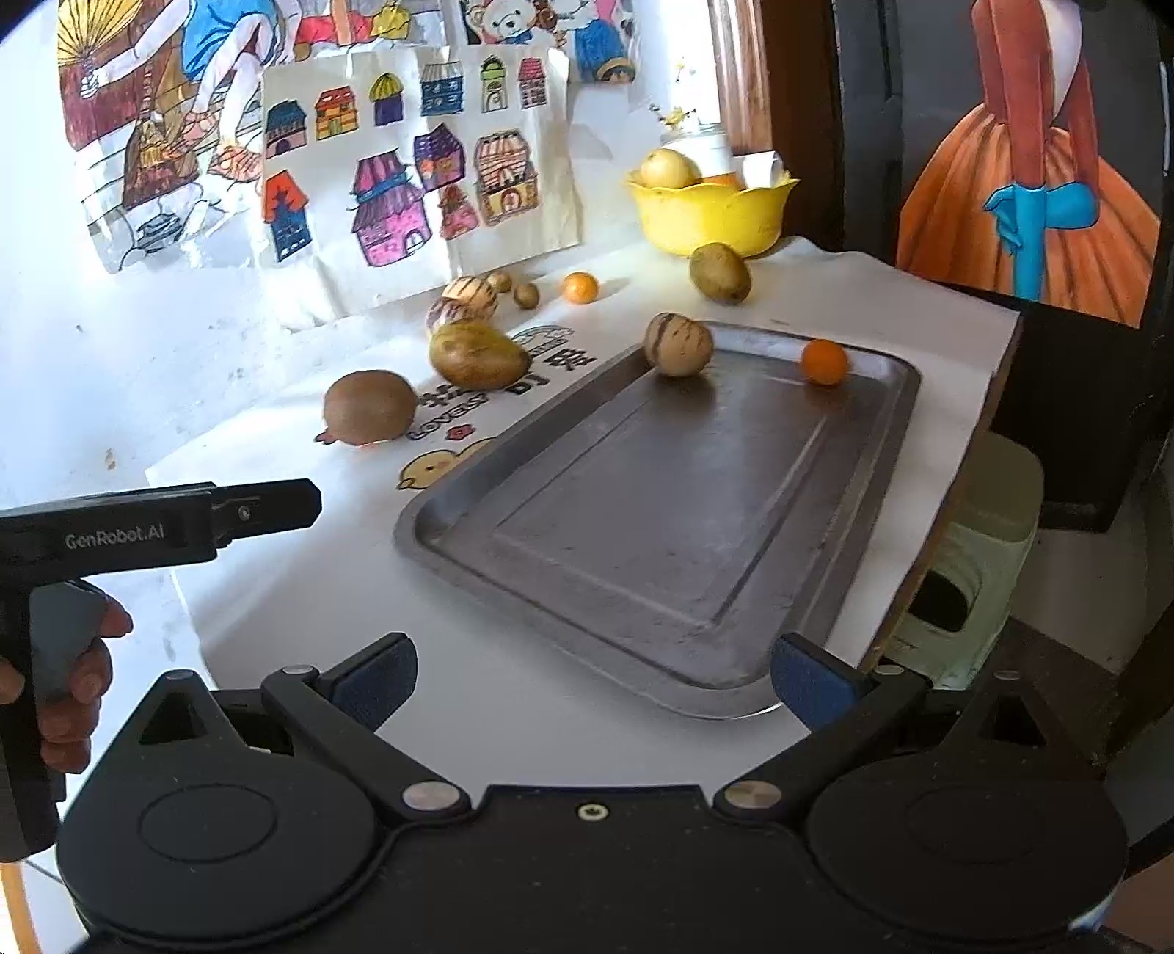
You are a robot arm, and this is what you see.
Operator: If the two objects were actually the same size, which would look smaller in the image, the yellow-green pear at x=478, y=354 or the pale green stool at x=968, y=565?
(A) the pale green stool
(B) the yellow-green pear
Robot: (A) the pale green stool
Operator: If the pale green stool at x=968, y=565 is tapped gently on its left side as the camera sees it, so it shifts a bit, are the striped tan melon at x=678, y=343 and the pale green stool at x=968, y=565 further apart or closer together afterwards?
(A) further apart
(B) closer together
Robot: (A) further apart
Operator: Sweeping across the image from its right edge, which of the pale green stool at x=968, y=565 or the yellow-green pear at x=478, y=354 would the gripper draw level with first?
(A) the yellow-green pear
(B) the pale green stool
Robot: (B) the pale green stool
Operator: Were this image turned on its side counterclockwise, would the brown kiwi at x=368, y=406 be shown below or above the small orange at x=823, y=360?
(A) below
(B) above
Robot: (A) below
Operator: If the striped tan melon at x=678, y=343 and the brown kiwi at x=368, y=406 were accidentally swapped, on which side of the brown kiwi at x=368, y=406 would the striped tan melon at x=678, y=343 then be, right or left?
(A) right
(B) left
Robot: (B) left
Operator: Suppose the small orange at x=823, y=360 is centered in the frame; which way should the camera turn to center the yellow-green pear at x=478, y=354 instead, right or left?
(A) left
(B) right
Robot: (A) left
